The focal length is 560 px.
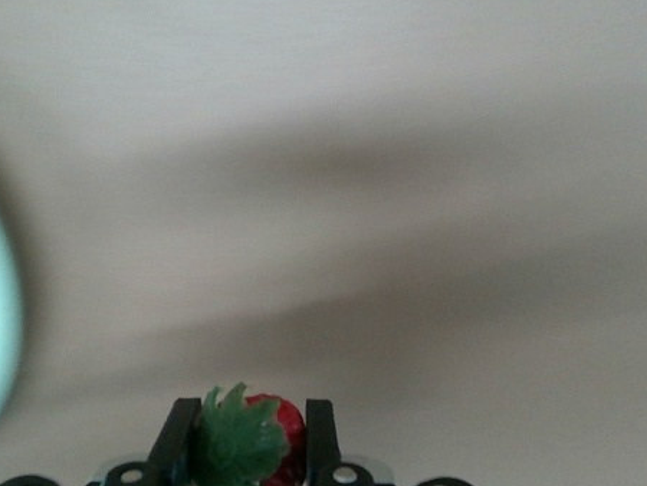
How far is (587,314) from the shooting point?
23.6 centimetres

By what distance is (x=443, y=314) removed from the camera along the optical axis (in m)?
0.234

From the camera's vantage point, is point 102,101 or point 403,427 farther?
point 403,427

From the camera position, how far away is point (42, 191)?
0.215 m

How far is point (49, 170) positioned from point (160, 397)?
0.108 m

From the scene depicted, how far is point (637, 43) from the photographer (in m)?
0.205

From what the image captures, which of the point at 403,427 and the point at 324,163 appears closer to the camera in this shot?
the point at 324,163

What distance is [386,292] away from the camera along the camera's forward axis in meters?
0.231

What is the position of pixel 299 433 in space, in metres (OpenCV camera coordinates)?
(-0.006, 0.048, 0.141)

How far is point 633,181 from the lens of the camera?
0.220 metres

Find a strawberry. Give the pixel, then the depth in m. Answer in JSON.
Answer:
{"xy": [248, 455], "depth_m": 0.134}

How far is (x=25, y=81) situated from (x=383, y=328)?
0.566 ft

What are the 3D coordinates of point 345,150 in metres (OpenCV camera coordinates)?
(0.008, -0.036, 0.214)

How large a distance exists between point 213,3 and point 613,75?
14.9cm

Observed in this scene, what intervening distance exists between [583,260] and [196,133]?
0.528 ft

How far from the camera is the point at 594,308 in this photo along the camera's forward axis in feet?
0.770

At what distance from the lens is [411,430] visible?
0.820ft

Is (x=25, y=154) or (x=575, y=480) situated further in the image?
(x=575, y=480)
